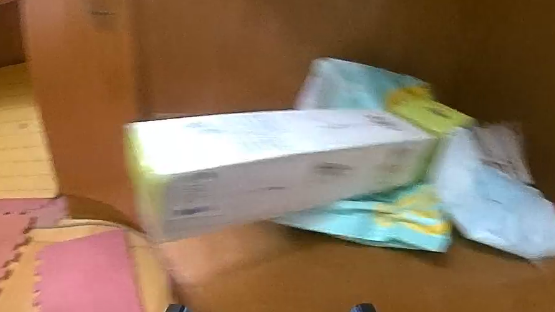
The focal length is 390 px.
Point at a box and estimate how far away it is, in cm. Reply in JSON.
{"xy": [204, 173], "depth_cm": 16.0}
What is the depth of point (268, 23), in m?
0.351
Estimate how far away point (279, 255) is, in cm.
23.3
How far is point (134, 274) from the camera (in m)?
0.835
